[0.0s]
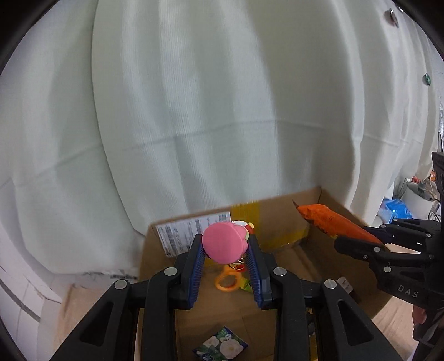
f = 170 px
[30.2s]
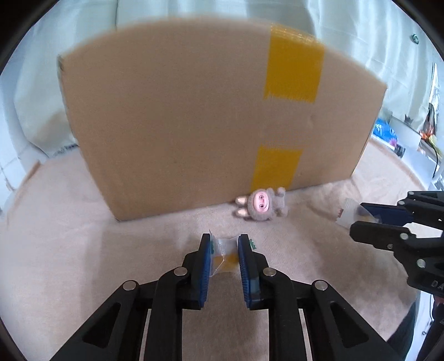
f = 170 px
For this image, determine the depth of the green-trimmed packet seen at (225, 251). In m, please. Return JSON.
{"answer_m": 0.121}
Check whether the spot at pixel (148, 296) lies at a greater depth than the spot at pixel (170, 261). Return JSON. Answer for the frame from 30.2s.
{"answer": false}
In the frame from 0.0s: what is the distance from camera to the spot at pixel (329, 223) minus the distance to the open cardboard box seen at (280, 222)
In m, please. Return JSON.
{"answer_m": -0.174}
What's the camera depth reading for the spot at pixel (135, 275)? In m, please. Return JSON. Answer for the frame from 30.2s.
{"answer_m": 0.116}
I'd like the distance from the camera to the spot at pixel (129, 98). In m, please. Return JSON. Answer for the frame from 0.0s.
{"answer_m": 0.148}
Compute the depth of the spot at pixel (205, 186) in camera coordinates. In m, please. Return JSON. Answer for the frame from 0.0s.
{"answer_m": 0.258}
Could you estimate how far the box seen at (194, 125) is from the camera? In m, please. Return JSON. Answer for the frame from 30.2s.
{"answer_m": 0.109}
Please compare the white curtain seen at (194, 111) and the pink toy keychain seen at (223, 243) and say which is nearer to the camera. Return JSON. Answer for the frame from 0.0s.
{"answer": "pink toy keychain"}
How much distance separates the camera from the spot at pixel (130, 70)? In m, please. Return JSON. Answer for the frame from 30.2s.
{"answer_m": 0.069}
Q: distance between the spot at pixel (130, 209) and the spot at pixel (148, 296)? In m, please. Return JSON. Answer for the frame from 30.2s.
{"answer_m": 0.101}
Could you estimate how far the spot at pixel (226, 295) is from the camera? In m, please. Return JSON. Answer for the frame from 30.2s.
{"answer_m": 0.112}
